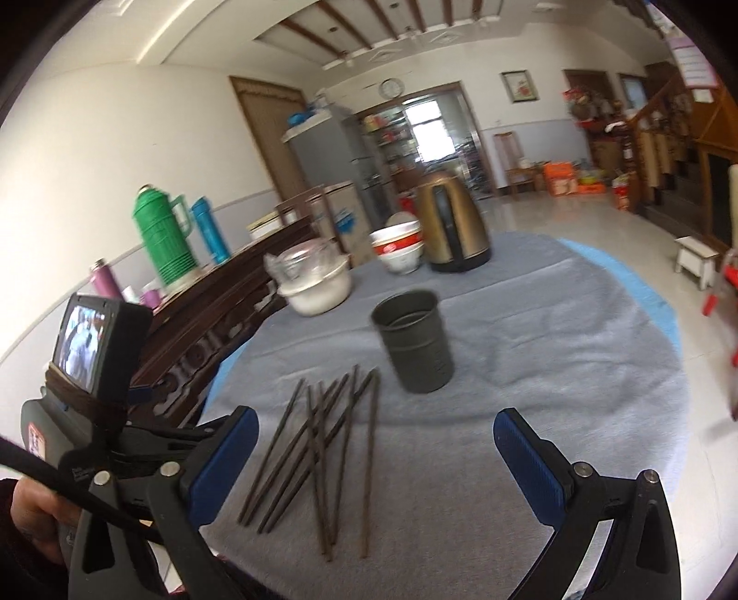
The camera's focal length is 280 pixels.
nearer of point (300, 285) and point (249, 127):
point (300, 285)
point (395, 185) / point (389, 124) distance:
1.1 metres
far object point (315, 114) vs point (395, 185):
point (395, 185)
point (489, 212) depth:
3.3 metres
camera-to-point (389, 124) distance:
3.8 metres
